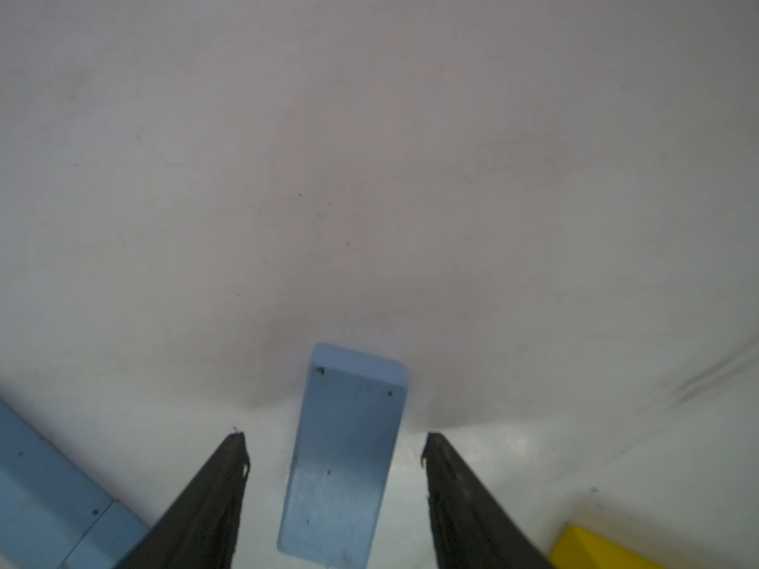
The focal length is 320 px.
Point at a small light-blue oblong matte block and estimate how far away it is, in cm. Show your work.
Location: (346, 445)
Edges: (294, 448), (389, 470)
Size in pixels = √((389 - 294)² + (470 - 448)²) = 98 px
Actual size ≈ 2.8 cm
Distance from the camera = focal length · actual size / size in pixels = 320 · 2.8 / 98 = 9.1 cm
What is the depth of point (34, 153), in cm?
10.4
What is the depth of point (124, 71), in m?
0.098
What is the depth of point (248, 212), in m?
0.100
